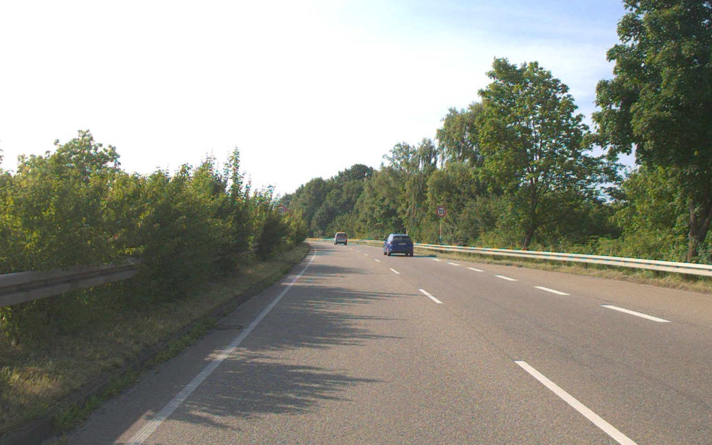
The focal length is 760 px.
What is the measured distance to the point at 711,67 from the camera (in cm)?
2412

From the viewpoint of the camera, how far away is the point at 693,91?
80.8 feet

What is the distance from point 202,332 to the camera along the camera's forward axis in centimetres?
1112

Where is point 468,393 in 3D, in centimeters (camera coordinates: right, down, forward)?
(110, 159, 735)

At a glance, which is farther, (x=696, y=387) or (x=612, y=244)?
(x=612, y=244)

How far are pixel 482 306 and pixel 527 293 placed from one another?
4.14m

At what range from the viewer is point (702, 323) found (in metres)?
13.3

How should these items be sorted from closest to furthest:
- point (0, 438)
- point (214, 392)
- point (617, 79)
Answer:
point (0, 438) → point (214, 392) → point (617, 79)

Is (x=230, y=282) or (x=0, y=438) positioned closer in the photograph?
(x=0, y=438)

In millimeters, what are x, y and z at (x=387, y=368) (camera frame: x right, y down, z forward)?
(355, 1585, 8566)

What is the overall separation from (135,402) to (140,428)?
98 cm

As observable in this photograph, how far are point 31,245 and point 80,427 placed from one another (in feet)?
8.25

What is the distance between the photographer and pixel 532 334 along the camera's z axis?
11.7 m

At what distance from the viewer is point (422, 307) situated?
51.3 ft

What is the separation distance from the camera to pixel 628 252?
3108cm

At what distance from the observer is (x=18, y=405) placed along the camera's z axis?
19.0ft

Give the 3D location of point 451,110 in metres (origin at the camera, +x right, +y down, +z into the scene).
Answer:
(8.21, -9.17, 65.13)

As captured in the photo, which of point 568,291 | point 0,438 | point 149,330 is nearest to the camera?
point 0,438

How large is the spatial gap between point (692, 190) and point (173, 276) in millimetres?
19469

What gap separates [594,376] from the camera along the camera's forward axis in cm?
830

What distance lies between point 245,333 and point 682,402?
6629 mm

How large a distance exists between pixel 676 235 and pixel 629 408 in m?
26.0

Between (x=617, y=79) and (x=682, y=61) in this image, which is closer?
(x=682, y=61)
